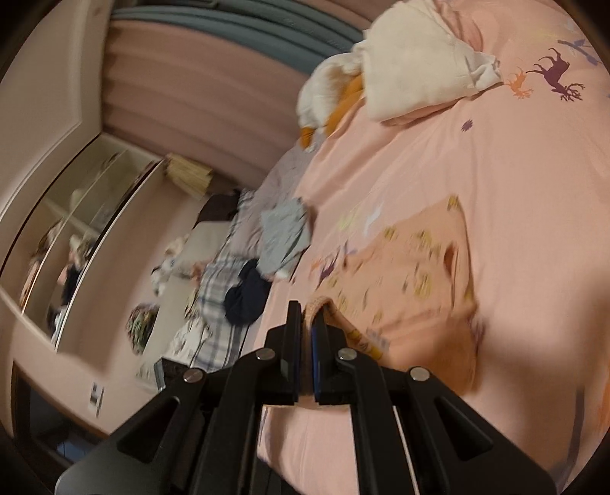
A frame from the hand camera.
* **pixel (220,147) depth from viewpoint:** 1.5 metres
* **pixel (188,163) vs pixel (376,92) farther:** pixel (188,163)
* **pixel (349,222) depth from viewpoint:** 0.5 metres
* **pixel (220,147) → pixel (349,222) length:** 1.4 metres
